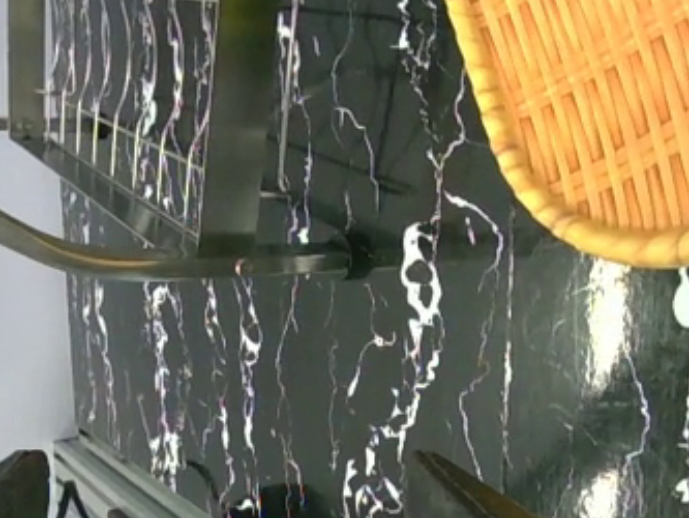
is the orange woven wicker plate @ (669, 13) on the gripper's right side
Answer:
Yes.
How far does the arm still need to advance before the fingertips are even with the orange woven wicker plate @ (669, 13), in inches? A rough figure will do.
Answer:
Approx. 5in.
